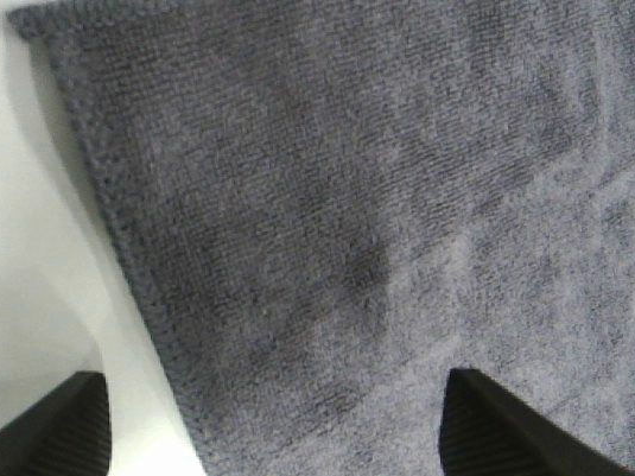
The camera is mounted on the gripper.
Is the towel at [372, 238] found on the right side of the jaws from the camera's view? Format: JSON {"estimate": true}
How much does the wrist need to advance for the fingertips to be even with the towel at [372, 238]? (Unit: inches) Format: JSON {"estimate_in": 1.4}
